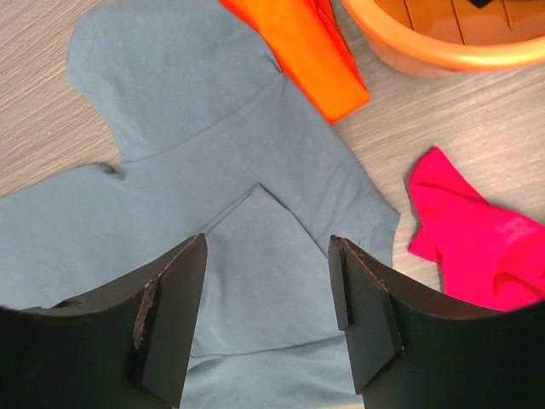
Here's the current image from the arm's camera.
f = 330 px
Farther one, the spot at (228, 241) or the spot at (409, 40)?

the spot at (228, 241)

The spot at (209, 73) is how far from the camera in mm?

around 316 mm

Quick one: the spot at (367, 65) or the spot at (381, 382), which is farther out from the camera?

the spot at (367, 65)

Estimate how far from the lens the spot at (306, 112) is. (in mm)

around 309 mm

